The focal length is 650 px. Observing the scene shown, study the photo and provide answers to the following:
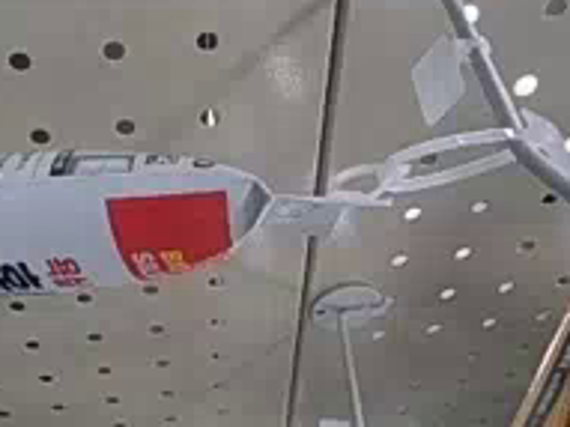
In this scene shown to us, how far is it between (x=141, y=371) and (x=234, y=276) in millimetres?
81

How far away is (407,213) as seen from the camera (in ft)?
0.909

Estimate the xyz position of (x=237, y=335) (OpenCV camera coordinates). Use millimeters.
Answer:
(-24, 59, 312)

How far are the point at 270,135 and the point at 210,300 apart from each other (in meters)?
0.092

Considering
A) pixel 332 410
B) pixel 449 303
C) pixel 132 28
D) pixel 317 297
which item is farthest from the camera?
pixel 332 410

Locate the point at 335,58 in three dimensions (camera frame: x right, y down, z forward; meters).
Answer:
(0.015, -0.051, 0.217)

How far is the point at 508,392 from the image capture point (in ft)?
1.352

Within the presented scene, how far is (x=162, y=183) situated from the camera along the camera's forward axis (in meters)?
0.098

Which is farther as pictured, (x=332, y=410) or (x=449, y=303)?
(x=332, y=410)

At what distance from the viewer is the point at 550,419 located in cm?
25.9

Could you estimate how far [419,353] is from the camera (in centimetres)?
35.8

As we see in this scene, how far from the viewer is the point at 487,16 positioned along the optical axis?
0.218 m

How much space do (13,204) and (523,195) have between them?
0.234 meters

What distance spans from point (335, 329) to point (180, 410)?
3.93 inches

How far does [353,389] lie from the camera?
14.40 inches

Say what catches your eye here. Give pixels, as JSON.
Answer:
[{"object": "white hook", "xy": [446, 153]}]

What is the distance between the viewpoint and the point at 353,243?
0.283 m
